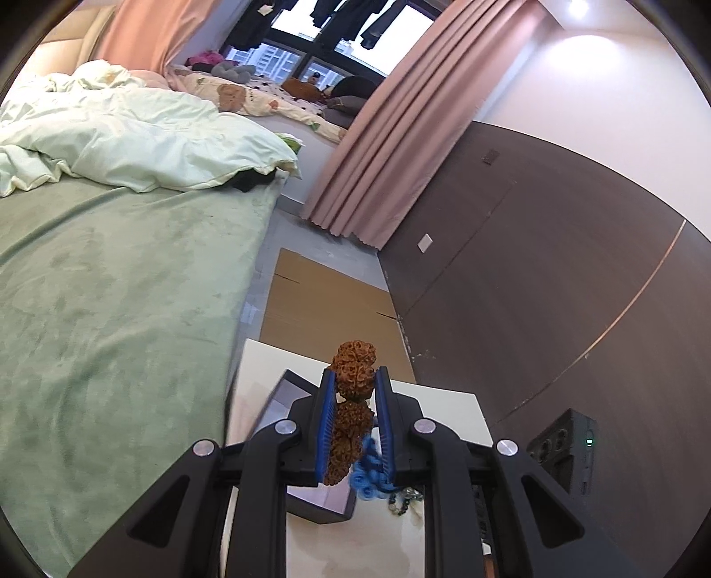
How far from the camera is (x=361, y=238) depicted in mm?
1823

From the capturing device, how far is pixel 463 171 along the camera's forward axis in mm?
1345

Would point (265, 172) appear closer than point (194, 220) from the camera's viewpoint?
No

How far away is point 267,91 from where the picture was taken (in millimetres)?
1445

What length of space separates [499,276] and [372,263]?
3.268 feet

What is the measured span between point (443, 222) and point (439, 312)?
20.48 inches

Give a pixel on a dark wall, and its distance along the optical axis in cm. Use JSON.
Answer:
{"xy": [556, 289], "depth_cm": 72.1}

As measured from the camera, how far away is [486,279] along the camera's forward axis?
1019 mm

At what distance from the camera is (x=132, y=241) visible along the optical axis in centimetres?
31.2

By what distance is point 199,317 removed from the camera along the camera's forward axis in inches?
12.13

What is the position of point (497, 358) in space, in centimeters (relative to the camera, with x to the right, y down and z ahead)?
(50.3, 18.9, 85.9)

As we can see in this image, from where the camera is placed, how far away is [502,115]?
1192 millimetres

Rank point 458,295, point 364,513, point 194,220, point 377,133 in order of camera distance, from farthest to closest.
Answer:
1. point 377,133
2. point 458,295
3. point 194,220
4. point 364,513

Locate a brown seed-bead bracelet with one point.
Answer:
(353,378)

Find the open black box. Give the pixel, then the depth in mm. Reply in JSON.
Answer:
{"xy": [285, 391], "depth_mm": 262}

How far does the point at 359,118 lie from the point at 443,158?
584 mm

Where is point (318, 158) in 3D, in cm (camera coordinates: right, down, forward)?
(-22.4, -90.1, 150.8)

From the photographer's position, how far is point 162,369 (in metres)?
0.233

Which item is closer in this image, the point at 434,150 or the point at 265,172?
the point at 265,172

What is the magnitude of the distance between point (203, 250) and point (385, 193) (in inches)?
56.25
